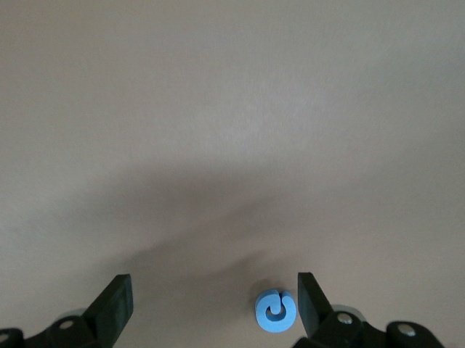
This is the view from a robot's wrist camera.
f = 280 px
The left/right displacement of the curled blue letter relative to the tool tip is 42 millimeters to the right.
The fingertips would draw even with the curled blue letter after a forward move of 45 millimeters.
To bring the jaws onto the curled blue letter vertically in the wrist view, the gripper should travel 48 millimeters down.
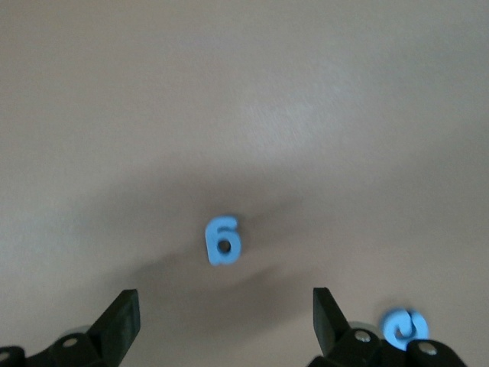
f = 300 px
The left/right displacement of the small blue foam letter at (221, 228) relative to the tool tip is 5 millimeters to the left.
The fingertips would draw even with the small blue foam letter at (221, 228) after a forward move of 41 millimeters.
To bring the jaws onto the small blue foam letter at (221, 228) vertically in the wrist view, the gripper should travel 25 millimeters up.
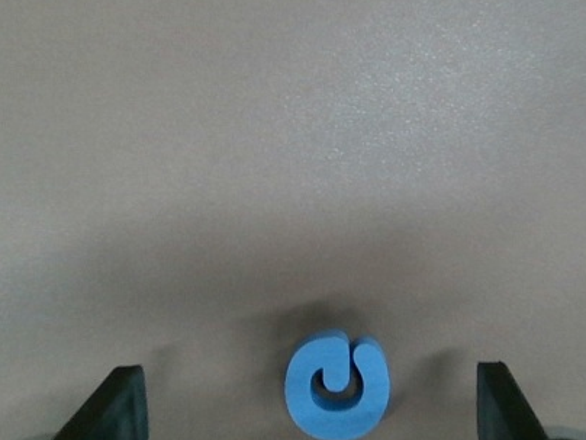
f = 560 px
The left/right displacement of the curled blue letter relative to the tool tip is 6 millimeters to the right.
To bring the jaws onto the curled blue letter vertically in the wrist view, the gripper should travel 12 millimeters down.
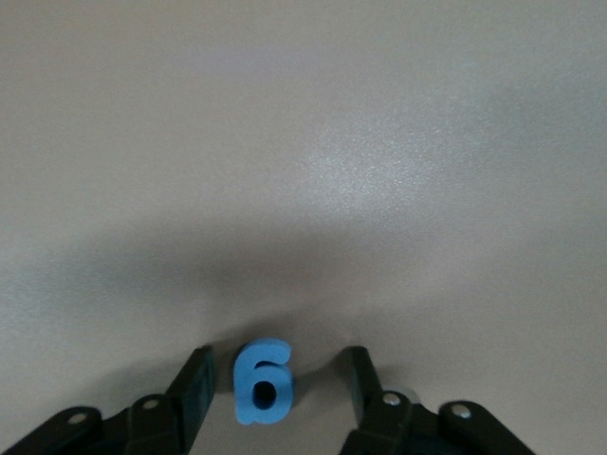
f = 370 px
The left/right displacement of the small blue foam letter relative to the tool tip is 6 millimeters to the left.
